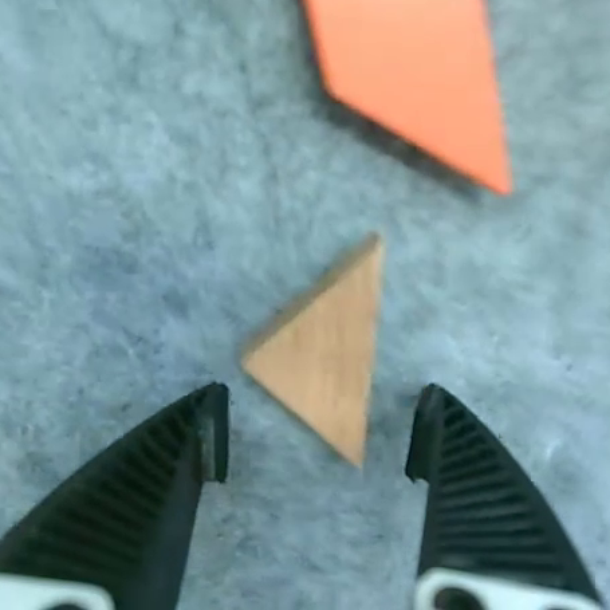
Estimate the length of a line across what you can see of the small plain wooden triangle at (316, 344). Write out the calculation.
Real size: about 2.3 cm
Endpoints: (252, 337), (374, 351)
Apparent size = sqrt((374 - 252)^2 + (351 - 337)^2) = 123 px
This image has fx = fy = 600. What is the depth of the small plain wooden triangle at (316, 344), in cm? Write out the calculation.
Distance from the camera = focal length * real size / apparent size = 600 * 2.3 / 123 = 11.2 cm
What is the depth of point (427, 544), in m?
0.083
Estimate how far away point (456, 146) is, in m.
0.097
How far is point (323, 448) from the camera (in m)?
0.129
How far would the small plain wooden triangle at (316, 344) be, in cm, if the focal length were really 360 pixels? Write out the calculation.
Distance from the camera = focal length * real size / apparent size = 360 * 2.3 / 123 = 6.7 cm
